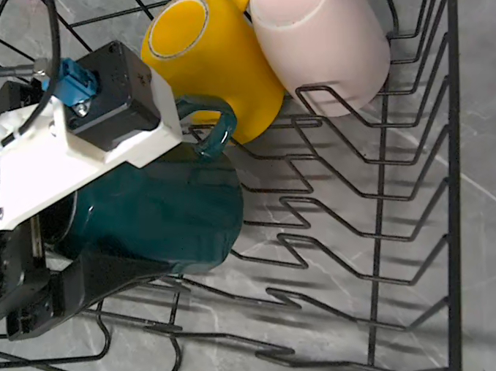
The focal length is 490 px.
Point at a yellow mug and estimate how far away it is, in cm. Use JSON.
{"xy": [201, 49], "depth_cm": 32.9}
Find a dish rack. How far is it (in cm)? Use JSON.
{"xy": [284, 365], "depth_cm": 33.6}
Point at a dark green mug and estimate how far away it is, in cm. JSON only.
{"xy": [162, 213], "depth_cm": 27.9}
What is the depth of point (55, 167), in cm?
22.0
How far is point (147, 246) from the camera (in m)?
0.274
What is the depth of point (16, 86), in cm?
25.8
